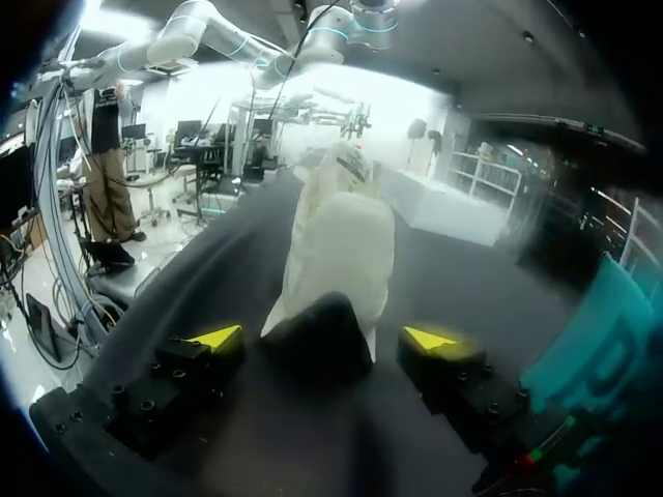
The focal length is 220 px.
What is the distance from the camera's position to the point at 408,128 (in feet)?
13.179

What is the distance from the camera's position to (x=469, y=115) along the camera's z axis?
3.614 m

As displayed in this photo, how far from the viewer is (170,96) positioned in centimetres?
320.5

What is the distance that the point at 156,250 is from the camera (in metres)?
1.420

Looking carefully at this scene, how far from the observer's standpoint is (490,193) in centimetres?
297.1

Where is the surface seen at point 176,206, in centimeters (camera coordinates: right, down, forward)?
(-179.5, -54.2, 219.1)

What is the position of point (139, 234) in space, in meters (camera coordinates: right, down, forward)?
(-1.686, -0.151, 1.467)

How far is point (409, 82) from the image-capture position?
3.516 m

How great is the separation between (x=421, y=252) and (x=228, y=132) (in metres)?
2.101

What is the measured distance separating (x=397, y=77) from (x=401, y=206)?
16.272ft

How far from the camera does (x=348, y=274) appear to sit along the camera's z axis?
12.8 cm

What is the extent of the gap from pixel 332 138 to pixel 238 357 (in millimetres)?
4611

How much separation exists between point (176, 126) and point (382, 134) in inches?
185.48

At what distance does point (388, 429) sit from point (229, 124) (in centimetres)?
231.1

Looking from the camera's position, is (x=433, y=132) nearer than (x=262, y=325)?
No

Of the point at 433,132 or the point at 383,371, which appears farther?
the point at 433,132

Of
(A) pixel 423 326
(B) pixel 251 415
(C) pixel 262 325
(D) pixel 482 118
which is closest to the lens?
(B) pixel 251 415

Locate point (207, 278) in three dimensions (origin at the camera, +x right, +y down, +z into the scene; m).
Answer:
(-0.123, 0.028, 0.207)

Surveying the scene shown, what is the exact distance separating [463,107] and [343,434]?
19.661ft

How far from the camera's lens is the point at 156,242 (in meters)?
1.508

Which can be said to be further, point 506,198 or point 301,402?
point 506,198

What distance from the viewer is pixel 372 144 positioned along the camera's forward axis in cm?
422.9

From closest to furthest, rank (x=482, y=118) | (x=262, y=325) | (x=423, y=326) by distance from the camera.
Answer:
(x=262, y=325) → (x=423, y=326) → (x=482, y=118)
